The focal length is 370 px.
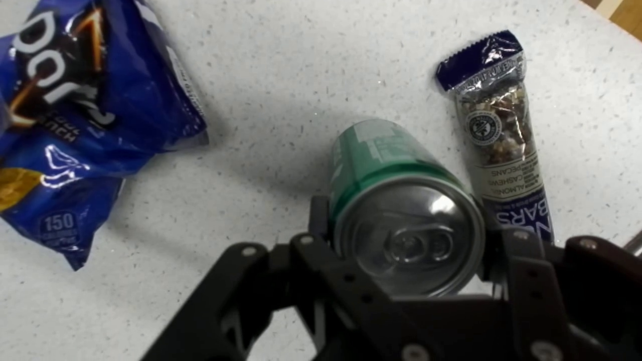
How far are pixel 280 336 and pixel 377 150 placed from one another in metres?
0.188

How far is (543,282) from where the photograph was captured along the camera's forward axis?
95 mm

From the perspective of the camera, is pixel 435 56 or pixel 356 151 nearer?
pixel 356 151

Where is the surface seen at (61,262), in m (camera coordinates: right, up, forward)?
(-0.185, -0.058, 0.260)

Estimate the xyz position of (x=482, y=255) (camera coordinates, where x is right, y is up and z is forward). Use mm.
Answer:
(59, -28, 136)

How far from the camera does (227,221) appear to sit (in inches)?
9.84

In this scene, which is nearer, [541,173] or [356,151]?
[356,151]

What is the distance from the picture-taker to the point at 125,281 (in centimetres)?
26.5

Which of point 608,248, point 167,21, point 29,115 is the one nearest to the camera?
point 608,248

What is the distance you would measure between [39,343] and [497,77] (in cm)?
37.3

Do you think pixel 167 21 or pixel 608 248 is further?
pixel 167 21

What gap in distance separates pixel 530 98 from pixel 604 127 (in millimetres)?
51

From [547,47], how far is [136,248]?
0.955 ft

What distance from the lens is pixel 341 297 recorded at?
90 mm

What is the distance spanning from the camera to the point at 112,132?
0.593 ft

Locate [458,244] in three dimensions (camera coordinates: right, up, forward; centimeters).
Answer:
(5.1, -2.4, 13.8)

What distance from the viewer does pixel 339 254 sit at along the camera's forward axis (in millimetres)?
138

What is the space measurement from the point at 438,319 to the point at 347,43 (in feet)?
0.547

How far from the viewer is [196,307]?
0.093m

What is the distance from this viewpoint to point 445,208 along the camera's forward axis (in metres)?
0.135

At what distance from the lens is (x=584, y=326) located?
11.5 cm

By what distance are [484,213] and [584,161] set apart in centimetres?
14.2

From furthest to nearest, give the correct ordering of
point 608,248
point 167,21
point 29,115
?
point 167,21
point 29,115
point 608,248
